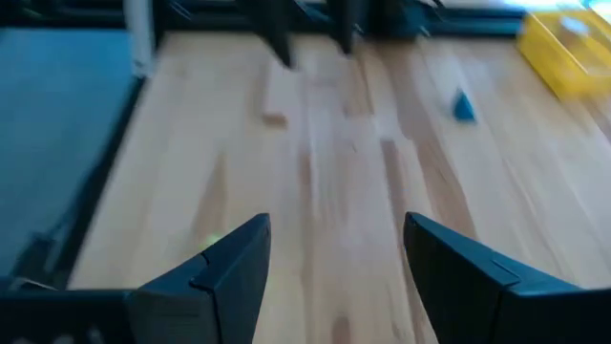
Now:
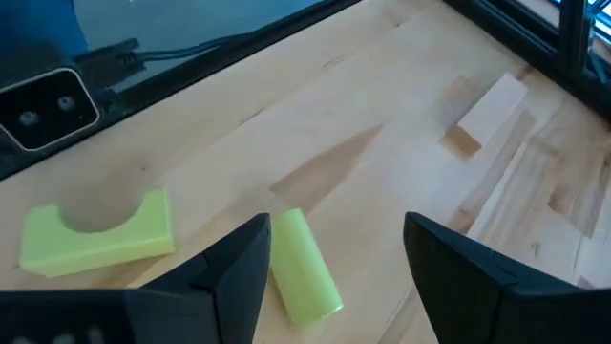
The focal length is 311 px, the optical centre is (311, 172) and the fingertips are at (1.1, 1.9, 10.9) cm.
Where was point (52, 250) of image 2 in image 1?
out of view
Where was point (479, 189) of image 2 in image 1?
[303, 137]
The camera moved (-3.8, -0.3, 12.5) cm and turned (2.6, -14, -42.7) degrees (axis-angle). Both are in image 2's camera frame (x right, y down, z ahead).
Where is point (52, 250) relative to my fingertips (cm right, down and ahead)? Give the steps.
Match in image 1: out of view, so can't triangulate
Depth by eye ≈ 14.0 cm
Right of the camera ≈ -11.8 cm
Down from the camera ≈ 3.6 cm
Offset = (right, down, depth) - fingertips = (-11.8, 3.6, 14.0) - (1.1, 1.9, 10.9) = (-12.9, 1.7, 3.1) cm
Would closing now pinch that exact spot? no
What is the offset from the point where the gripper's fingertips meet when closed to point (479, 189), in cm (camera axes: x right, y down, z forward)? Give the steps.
Match in image 1: (303, 137)
Lens distortion: small
With the camera's turn undone = (303, 137) rotated by (-2.6, 14, 42.7) degrees = (395, 181)
Disparity in x = 395 - 479 = -84 px
Pixels from centre = 395 - 311 = 84 px
Depth = (focal length * move right - pixels from centre * move ahead) / disparity = (311 * (-3.8) - 84 * 12.5) / (-84) = (-1181.8 - 1050) / (-84) = -2231.8 / (-84) = 26.6 cm
Right of the camera = (x - centre x) * depth / focal length = (479 - 311) * 26.6 / 311 = 14.4 cm
Down from the camera = (y - centre y) * depth / focal length = (189 - 172) * 26.6 / 311 = 1.5 cm
Offset = (right, down, depth) - fingertips = (14.4, 1.5, 26.6) - (1.1, 1.9, 10.9) = (13.3, -0.4, 15.7) cm
Would closing now pinch that exact spot? no
